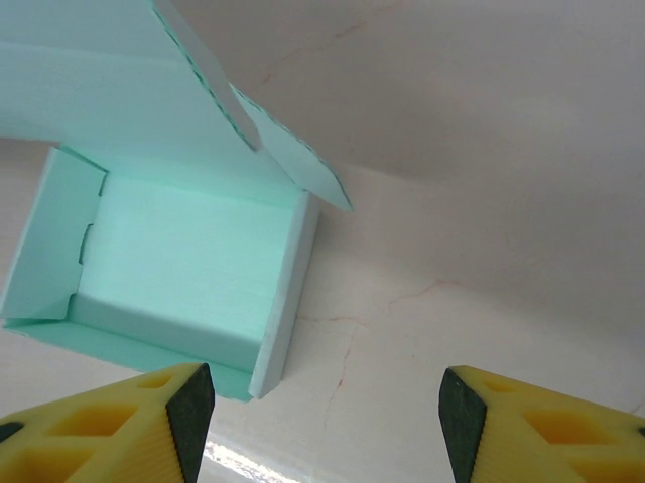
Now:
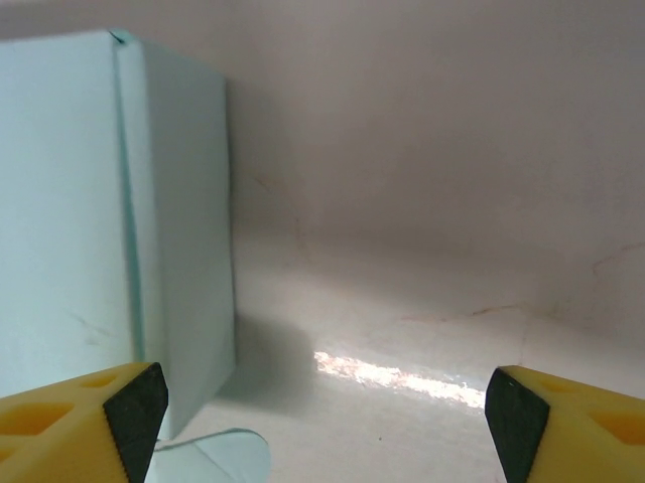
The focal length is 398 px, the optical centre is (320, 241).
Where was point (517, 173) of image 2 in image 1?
[361, 251]
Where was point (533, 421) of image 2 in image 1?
on the gripper
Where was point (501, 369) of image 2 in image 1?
on the gripper
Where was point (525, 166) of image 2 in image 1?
[365, 249]
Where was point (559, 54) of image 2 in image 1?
[386, 203]
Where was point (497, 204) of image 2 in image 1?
[350, 264]
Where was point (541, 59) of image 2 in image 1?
[379, 203]
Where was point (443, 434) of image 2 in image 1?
[301, 391]
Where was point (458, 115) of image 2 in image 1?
[340, 218]
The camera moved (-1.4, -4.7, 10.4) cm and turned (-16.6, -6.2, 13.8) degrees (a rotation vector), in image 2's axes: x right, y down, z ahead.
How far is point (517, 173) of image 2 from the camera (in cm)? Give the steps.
In image 1: (361, 251)
Lens distortion: small
With the camera's turn undone = (361, 251) rotated by (16.6, 6.2, -13.8) degrees = (394, 117)
Parallax in x = 394 - 517 = -123 px
Pixels from centre = 394 - 320 = 74 px
Depth = (focal length * move right - pixels from centre * move ahead) / parallax = (398 * (-1.4) - 74 * 10.4) / (-123) = (-557.2 - 769.6) / (-123) = -1326.8 / (-123) = 10.8 cm
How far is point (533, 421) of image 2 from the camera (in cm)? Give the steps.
In image 1: it moves with the camera, so can't triangulate
Depth ~ 7.4 cm
